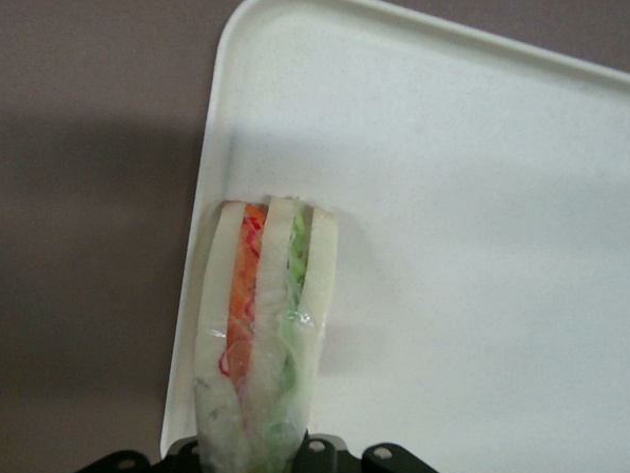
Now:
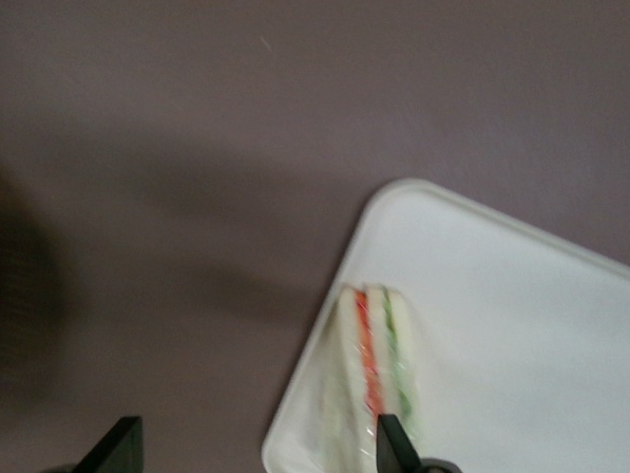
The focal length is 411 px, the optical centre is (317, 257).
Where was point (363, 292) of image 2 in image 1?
[261, 205]
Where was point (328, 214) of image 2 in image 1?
[175, 87]
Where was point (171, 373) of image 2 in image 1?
[11, 373]
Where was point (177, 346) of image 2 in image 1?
[7, 334]
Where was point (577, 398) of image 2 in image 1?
[593, 305]
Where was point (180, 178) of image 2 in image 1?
out of view
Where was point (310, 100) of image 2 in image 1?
out of view
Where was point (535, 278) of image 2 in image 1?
[513, 137]
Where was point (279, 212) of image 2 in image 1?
[96, 97]
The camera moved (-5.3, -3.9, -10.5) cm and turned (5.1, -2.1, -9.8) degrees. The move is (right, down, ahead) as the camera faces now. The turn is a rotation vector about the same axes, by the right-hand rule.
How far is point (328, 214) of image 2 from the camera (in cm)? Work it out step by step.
In image 1: (175, 87)
Lens distortion: small
Corrected for the turn = (175, 87) rotated by (-5.1, 2.1, 9.8) degrees = (223, 111)
Disparity in x = 223 - 328 = -105 px
Pixels from centre = 223 - 317 = -94 px
Depth = (focal length × move right - pixels from centre × move ahead) / disparity = (411 × (-5.3) - (-94) × (-10.5)) / (-105) = (-2178.3 - 987) / (-105) = -3165.3 / (-105) = 30.1 cm
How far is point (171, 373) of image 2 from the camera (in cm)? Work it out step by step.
In image 1: (11, 373)
Lens distortion: small
Corrected for the turn = (11, 373) rotated by (-5.1, 2.1, 9.8) degrees = (9, 357)
Disparity in x = 9 - 171 = -162 px
Pixels from centre = 9 - 317 = -308 px
Depth = (focal length × move right - pixels from centre × move ahead) / disparity = (411 × (-5.3) - (-308) × (-10.5)) / (-162) = (-2178.3 - 3234) / (-162) = -5412.3 / (-162) = 33.4 cm
